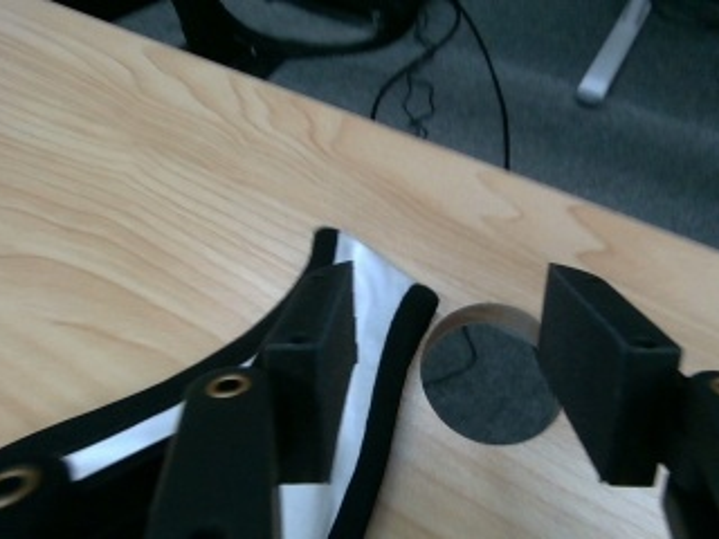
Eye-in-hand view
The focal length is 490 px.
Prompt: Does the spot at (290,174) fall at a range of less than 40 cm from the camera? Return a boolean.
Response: True

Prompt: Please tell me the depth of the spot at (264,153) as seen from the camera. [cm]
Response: 22

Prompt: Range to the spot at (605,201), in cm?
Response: 105

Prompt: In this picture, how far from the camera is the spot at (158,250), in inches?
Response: 8

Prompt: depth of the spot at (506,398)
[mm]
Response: 162

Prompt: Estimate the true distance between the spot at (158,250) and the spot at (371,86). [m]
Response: 1.22

